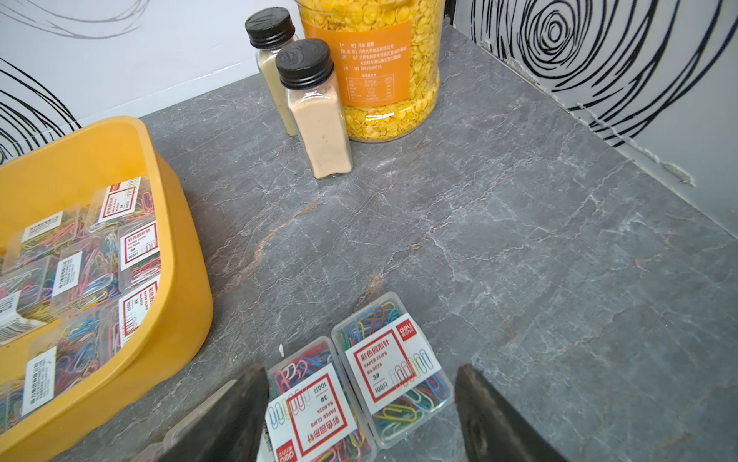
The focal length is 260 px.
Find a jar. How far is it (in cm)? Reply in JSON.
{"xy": [306, 66], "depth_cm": 18.4}
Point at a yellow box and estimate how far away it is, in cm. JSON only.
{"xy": [106, 154], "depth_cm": 26.1}
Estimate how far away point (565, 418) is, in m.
0.15
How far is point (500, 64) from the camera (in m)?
0.33
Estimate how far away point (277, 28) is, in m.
0.23
